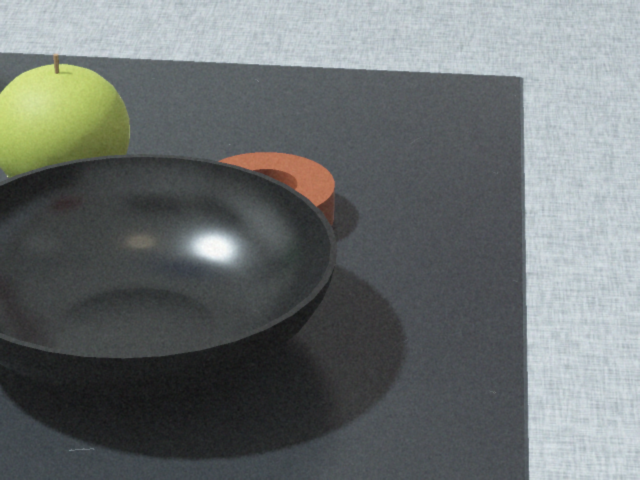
Now find how far the bowl at pixel <154, 272> is from the spot at <294, 262>.
A. 14.8 cm
B. 7.3 cm
-> B
Please report the distance between the lens and the bowl at pixel <154, 272>.
A. 199.2 cm
B. 95.3 cm
-> B
The spot at <186, 147> closer than the spot at <518, 9>?
A. No
B. Yes
-> B
depth from camera for the spot at <40, 73>
A. 21.8 cm
B. 46.8 cm
C. 10.2 cm
D. 100.5 cm
-> D
